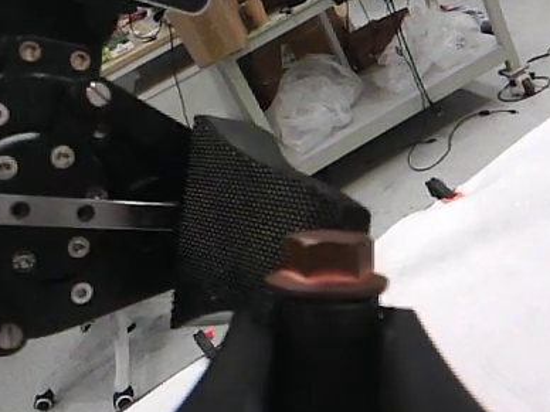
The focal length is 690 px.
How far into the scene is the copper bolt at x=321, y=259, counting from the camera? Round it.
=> 11cm
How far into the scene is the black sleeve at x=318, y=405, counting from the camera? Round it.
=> 11cm
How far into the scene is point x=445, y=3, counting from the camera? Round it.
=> 316cm
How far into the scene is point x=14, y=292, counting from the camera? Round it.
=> 19cm
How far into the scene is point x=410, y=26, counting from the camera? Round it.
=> 276cm
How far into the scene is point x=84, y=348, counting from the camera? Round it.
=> 254cm
